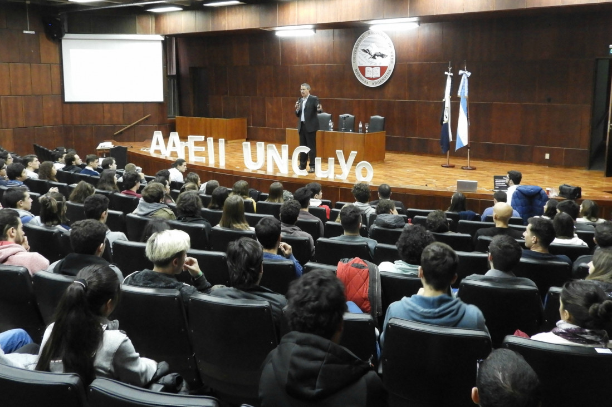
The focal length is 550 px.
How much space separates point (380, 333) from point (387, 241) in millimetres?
1590

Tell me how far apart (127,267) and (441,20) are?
924 cm

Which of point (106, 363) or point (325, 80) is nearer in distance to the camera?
point (106, 363)

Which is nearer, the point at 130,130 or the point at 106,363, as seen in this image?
the point at 106,363

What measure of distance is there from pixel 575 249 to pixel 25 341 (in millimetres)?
3527

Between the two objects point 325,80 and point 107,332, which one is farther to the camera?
point 325,80

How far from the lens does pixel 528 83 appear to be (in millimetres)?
10516

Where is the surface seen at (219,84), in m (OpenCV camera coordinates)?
(-2.37, -3.26, 15.16)

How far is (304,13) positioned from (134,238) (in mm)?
7898

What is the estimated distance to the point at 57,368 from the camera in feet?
6.30

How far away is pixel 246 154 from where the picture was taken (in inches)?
383

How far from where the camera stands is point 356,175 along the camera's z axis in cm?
843

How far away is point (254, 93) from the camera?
47.8ft

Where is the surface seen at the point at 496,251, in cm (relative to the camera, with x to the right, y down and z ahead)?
(101, 26, 294)

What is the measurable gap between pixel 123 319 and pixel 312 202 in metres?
3.81

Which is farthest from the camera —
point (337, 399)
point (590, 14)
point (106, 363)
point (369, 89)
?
point (369, 89)

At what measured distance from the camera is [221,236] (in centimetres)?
429

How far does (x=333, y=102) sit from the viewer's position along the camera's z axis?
1312 centimetres

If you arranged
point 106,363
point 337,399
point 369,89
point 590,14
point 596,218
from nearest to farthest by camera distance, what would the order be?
1. point 337,399
2. point 106,363
3. point 596,218
4. point 590,14
5. point 369,89

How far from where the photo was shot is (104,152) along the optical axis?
13.1 m

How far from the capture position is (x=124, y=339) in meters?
2.03

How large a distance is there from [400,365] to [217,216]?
10.8 feet

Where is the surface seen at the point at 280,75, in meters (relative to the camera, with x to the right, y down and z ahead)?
(-0.65, -3.23, 14.00)
